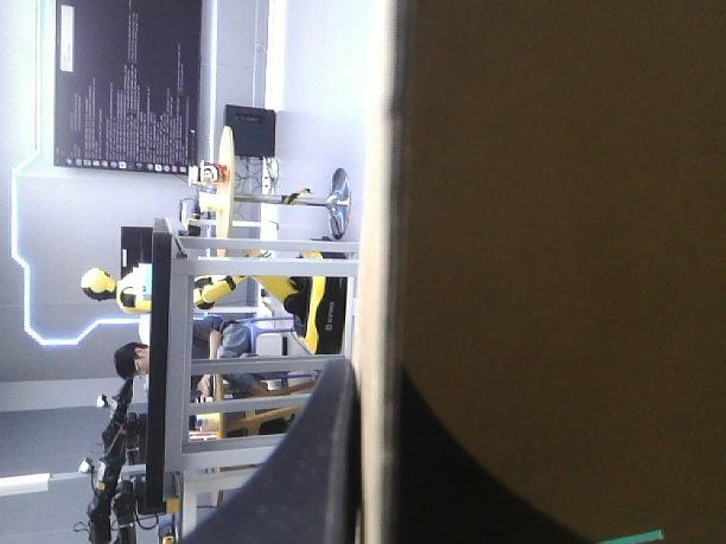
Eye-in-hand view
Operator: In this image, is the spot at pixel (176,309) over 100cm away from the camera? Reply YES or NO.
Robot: YES
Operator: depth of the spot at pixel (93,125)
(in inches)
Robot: 245.9in
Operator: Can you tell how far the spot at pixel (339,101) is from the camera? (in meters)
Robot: 4.757m
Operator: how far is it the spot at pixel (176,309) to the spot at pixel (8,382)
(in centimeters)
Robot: 527.0cm
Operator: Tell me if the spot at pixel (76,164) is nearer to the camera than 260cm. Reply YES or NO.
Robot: NO
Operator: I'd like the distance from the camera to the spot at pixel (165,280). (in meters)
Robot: 2.007m
